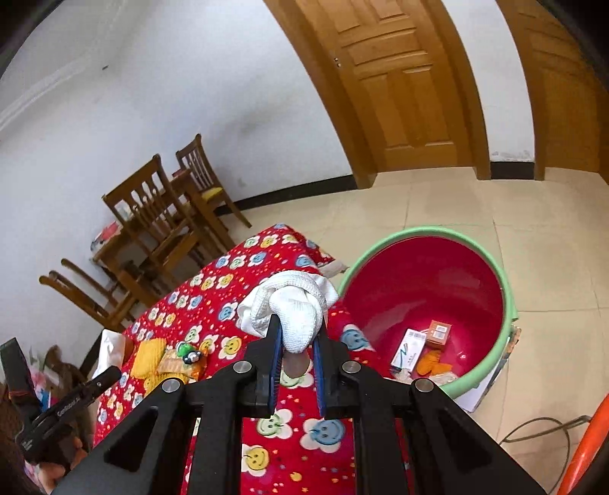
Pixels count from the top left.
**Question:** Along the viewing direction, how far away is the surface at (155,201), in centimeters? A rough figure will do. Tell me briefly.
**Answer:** From where the picture was taken, the surface at (155,201) is about 110cm away.

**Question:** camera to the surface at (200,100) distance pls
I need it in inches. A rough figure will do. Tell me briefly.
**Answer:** The distance from the camera to the surface at (200,100) is 62in.

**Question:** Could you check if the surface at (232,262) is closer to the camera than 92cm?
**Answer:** yep

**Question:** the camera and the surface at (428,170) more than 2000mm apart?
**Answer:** nope

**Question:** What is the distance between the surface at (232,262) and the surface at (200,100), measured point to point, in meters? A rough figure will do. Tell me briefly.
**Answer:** The direct distance between the surface at (232,262) and the surface at (200,100) works out to 1.91m.

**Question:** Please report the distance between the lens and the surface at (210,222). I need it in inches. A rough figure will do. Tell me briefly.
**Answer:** The camera sees the surface at (210,222) at a depth of 60in.

